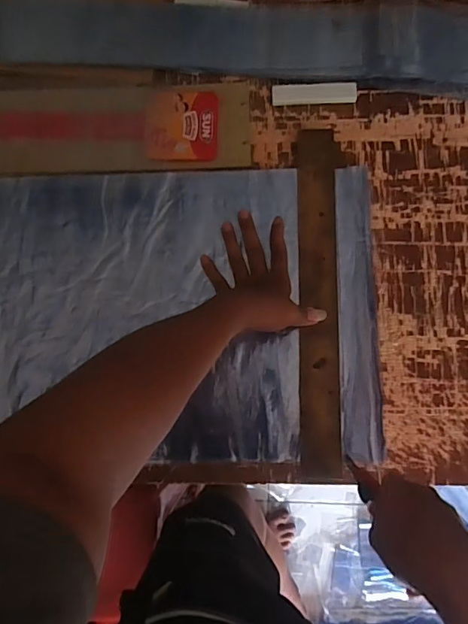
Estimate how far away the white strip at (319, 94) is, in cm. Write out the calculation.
Edges: (271, 96), (357, 92)
Actual size ≈ 11.7 cm
Apparent size = √((357 - 271)² + (96 - 92)²) = 86 px
Focal length ≈ 460 px
Distance = focal length × actual size / apparent size = 460 × 11.7 / 86 = 62.6 cm
